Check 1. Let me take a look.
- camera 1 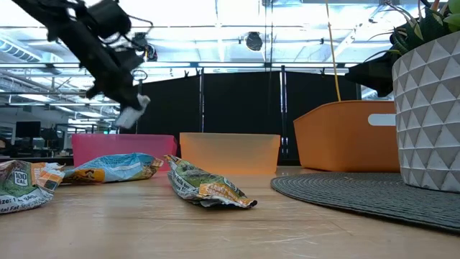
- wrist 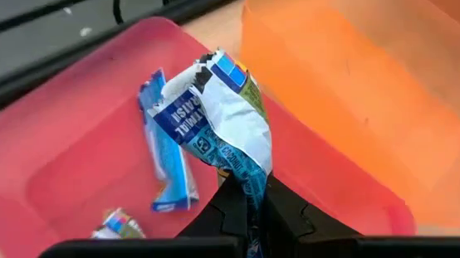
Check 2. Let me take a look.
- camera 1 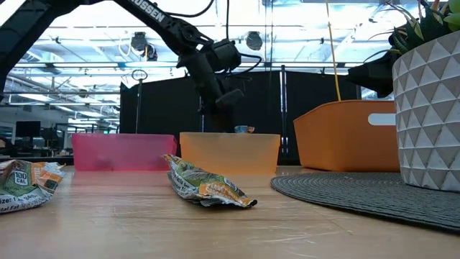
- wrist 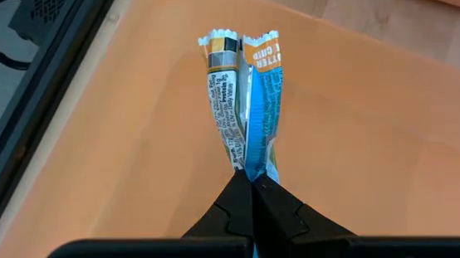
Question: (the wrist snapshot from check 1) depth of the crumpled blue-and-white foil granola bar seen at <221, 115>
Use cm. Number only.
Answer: 8

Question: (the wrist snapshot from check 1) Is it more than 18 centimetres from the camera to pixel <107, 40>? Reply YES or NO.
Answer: YES.

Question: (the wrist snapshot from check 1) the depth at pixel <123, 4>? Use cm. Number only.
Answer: 139

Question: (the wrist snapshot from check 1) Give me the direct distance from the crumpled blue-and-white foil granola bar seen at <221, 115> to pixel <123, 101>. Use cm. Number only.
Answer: 20

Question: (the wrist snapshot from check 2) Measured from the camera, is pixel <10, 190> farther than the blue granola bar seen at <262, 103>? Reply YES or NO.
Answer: YES.

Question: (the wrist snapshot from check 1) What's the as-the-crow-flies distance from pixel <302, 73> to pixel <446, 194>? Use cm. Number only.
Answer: 19

